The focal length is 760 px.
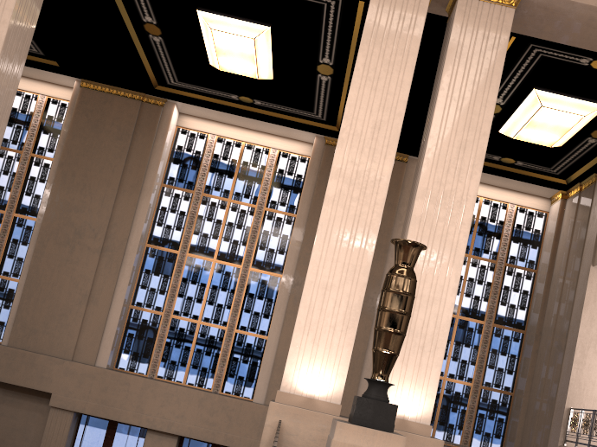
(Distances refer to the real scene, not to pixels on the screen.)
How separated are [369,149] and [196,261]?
791 centimetres

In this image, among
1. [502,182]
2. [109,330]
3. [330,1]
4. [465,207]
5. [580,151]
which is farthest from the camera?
[502,182]

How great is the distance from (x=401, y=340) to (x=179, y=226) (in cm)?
978

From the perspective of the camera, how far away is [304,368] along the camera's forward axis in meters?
8.47

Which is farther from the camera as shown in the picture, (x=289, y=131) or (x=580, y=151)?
(x=289, y=131)

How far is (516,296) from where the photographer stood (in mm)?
16076

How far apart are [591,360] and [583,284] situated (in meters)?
1.40

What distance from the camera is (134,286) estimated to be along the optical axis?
15989 millimetres

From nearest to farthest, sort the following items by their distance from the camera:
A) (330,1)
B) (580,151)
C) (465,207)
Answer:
(465,207) → (330,1) → (580,151)

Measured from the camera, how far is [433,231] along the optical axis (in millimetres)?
8822

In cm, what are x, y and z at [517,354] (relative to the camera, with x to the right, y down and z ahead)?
(464, 276, 1582)

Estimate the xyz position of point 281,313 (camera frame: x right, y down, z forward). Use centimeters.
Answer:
(-34, 182, 1536)

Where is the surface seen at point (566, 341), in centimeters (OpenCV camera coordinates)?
(495, 217, 1383)

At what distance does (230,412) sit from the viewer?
14.5 m

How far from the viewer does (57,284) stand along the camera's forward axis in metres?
15.3

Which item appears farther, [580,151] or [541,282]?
[541,282]

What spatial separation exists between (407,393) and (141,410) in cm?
763

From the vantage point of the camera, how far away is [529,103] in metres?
12.4

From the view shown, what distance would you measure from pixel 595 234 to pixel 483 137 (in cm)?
583

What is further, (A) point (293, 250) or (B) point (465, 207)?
(A) point (293, 250)

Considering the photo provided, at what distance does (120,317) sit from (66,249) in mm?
1754

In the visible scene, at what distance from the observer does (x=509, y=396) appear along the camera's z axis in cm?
1563

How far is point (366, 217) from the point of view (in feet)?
29.0
